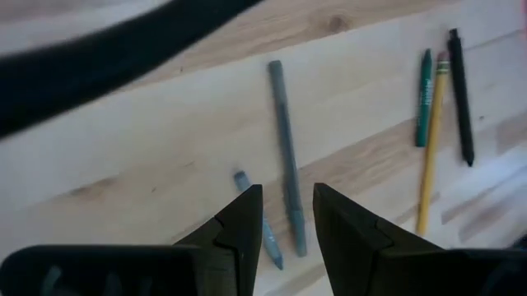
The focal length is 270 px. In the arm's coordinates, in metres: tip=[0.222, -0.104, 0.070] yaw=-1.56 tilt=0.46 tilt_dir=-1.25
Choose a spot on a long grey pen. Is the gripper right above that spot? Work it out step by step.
Long grey pen: pixel (285, 148)
Spot straight below the gripper: (229, 156)
Gap right in the image: about 0.042 m
Gap up in the image: about 0.002 m
Image right, in the arm's axes = (cos(yaw), sin(yaw)) = (cos(-1.56), sin(-1.56)) = (0.011, -1.000)
Image up, in the arm's axes = (-sin(yaw), cos(yaw)) = (1.000, 0.011)
Move = gap right * image right + gap up * image up = 0.042 * (0.011, -1.000) + 0.002 * (1.000, 0.011) = (0.002, -0.042) m
Target = tip + move = (0.222, -0.104) + (0.002, -0.042) = (0.224, -0.146) m
Length of the move = sqrt(0.002^2 + (-0.042)^2) = 0.042 m
Lined up (within 0.02 m)? 0.042 >= 0.02, so no
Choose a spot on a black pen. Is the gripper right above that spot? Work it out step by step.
Black pen: pixel (461, 94)
Spot straight below the gripper: (229, 156)
Gap right in the image: about 0.231 m
Gap up in the image: about 0.041 m
Image right, in the arm's axes = (cos(yaw), sin(yaw)) = (cos(-1.56), sin(-1.56)) = (0.011, -1.000)
Image up, in the arm's axes = (-sin(yaw), cos(yaw)) = (1.000, 0.011)
Move = gap right * image right + gap up * image up = 0.231 * (0.011, -1.000) + 0.041 * (1.000, 0.011) = (0.044, -0.231) m
Target = tip + move = (0.222, -0.104) + (0.044, -0.231) = (0.266, -0.335) m
Length of the move = sqrt(0.044^2 + (-0.231)^2) = 0.235 m
Lined up (within 0.02 m)? 0.235 >= 0.02, so no
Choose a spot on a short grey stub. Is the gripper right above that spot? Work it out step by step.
Short grey stub: pixel (272, 250)
Spot straight below the gripper: (229, 156)
Gap right in the image: about 0.030 m
Gap up in the image: about -0.076 m
Image right, in the arm's axes = (cos(yaw), sin(yaw)) = (cos(-1.56), sin(-1.56)) = (0.011, -1.000)
Image up, in the arm's axes = (-sin(yaw), cos(yaw)) = (1.000, 0.011)
Move = gap right * image right + gap up * image up = 0.030 * (0.011, -1.000) + (-0.076) * (1.000, 0.011) = (-0.076, -0.031) m
Target = tip + move = (0.222, -0.104) + (-0.076, -0.031) = (0.146, -0.135) m
Length of the move = sqrt((-0.076)^2 + (-0.031)^2) = 0.082 m
Lined up (within 0.02 m)? 0.082 >= 0.02, so no
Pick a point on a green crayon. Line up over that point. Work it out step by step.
Green crayon: pixel (426, 94)
Spot straight below the gripper: (229, 156)
Gap right in the image: about 0.181 m
Gap up in the image: about 0.040 m
Image right, in the arm's axes = (cos(yaw), sin(yaw)) = (cos(-1.56), sin(-1.56)) = (0.011, -1.000)
Image up, in the arm's axes = (-sin(yaw), cos(yaw)) = (1.000, 0.011)
Move = gap right * image right + gap up * image up = 0.181 * (0.011, -1.000) + 0.040 * (1.000, 0.011) = (0.042, -0.181) m
Target = tip + move = (0.222, -0.104) + (0.042, -0.181) = (0.264, -0.285) m
Length of the move = sqrt(0.042^2 + (-0.181)^2) = 0.186 m
Lined up before the move (within 0.02 m)? 0.186 >= 0.02, so no
